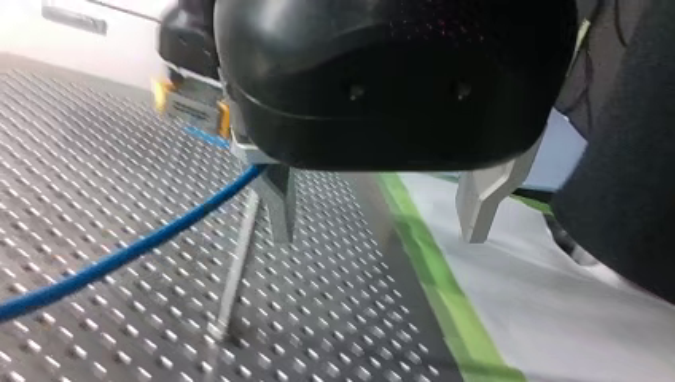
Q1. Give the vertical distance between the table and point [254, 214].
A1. 77 mm

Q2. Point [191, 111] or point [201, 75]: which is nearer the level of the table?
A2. point [191, 111]

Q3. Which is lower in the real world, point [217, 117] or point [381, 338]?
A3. point [381, 338]

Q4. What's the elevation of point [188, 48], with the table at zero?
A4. 123 mm

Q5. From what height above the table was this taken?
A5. 189 mm

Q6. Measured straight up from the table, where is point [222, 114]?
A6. 77 mm

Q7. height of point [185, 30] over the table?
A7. 136 mm

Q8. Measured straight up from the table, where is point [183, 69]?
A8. 105 mm

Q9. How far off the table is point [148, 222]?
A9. 0 mm

